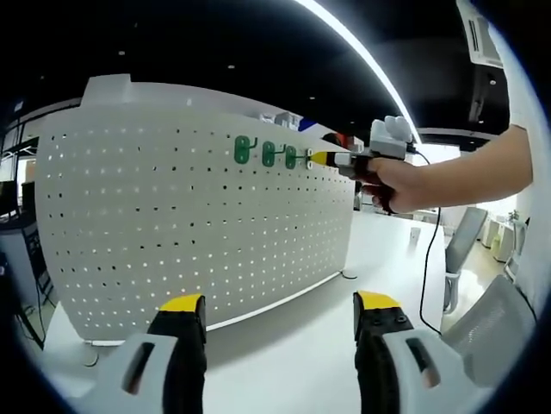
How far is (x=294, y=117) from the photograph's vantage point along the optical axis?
3.013 m

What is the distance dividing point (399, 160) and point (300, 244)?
0.260m

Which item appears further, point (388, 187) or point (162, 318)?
point (388, 187)

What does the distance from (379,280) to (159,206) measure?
0.583 m

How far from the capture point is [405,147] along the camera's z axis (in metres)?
0.225

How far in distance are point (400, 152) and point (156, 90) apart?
301.6 centimetres

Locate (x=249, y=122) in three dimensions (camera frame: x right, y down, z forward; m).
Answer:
(-0.046, -0.141, 0.267)

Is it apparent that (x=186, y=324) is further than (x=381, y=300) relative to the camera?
No

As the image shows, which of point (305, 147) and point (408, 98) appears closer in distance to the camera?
point (305, 147)

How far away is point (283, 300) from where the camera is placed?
0.386m

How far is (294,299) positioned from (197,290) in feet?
0.786

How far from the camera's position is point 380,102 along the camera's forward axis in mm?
2903

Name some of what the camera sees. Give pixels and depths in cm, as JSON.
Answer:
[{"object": "white table", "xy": [301, 354], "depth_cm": 23.2}, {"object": "white pegboard", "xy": [172, 225], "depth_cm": 21.9}]

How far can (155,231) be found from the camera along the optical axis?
0.667 ft

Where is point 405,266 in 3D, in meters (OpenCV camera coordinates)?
(0.491, 0.213, 0.551)

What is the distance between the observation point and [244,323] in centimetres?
30.7

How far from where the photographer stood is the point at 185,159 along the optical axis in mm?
216

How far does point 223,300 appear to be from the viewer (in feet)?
0.938
